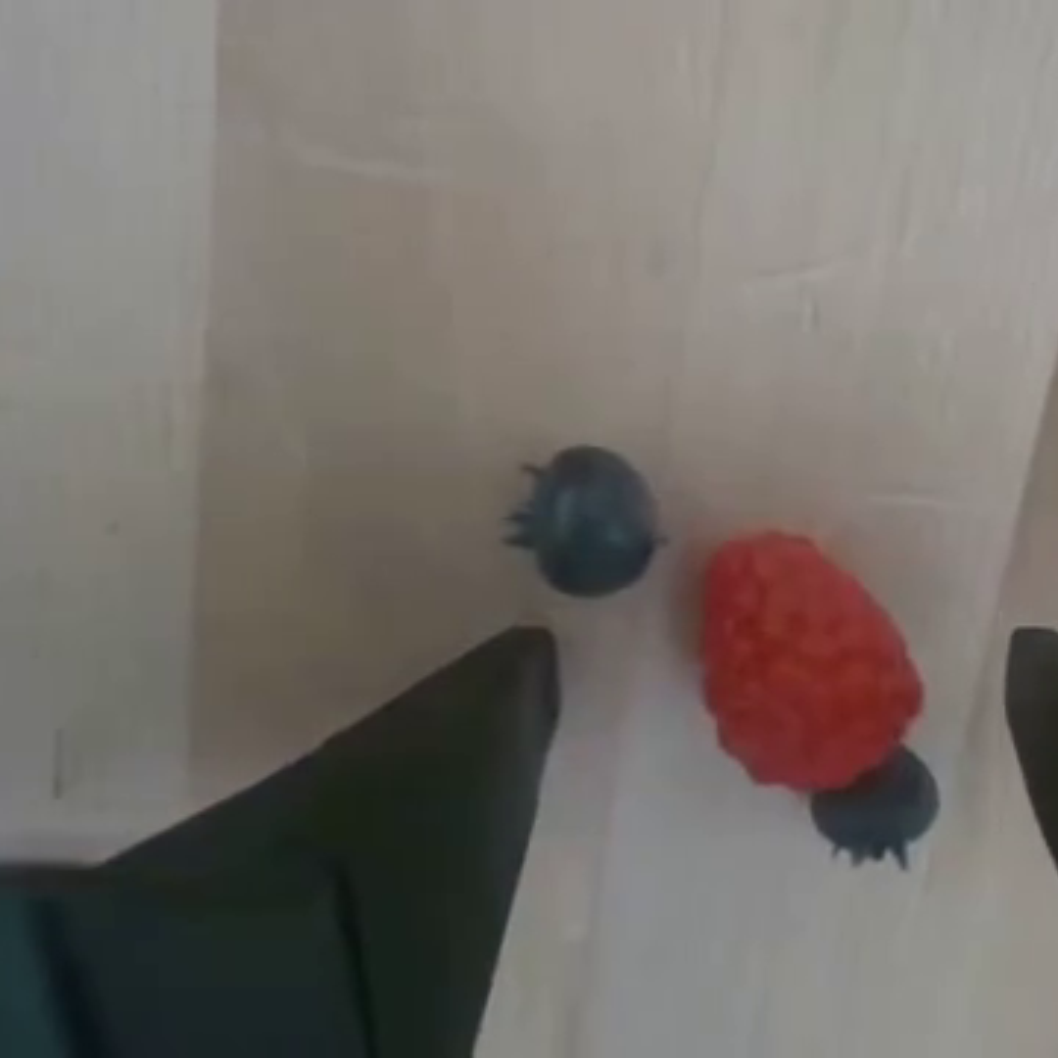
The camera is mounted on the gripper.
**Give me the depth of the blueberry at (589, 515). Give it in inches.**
3.7 in

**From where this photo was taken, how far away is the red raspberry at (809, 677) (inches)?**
3.8 in

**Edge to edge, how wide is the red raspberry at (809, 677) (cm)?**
2.7 cm

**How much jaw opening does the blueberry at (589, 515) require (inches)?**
0.6 in

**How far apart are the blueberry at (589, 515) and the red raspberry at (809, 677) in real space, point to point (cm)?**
2.8 cm

